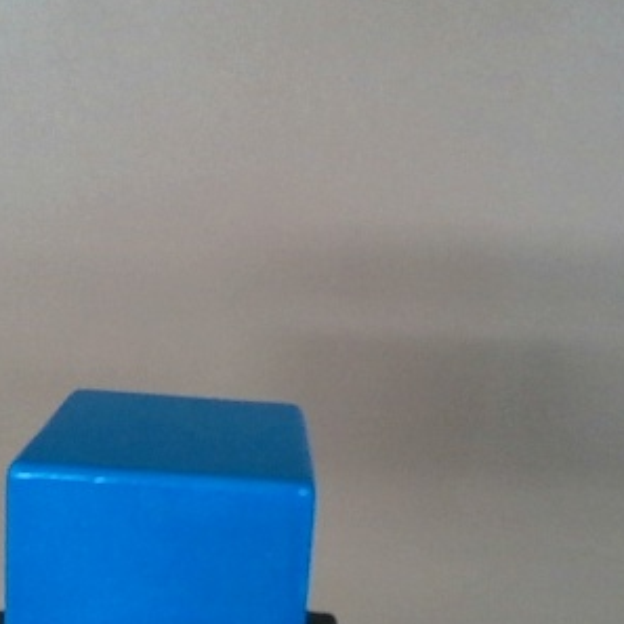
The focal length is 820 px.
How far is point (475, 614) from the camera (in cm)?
48.9
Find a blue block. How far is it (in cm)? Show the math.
Position in the image: (156, 562)
Edge pixels: (5, 560), (307, 582)
Span in pixels = sqrt((307 - 5)^2 + (582 - 560)^2) = 303 px
True span ≈ 5.0 cm
Depth = focal length * true span / span in pixels = 820 * 5.0 / 303 = 13.5 cm
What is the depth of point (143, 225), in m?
0.425
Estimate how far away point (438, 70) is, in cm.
39.7
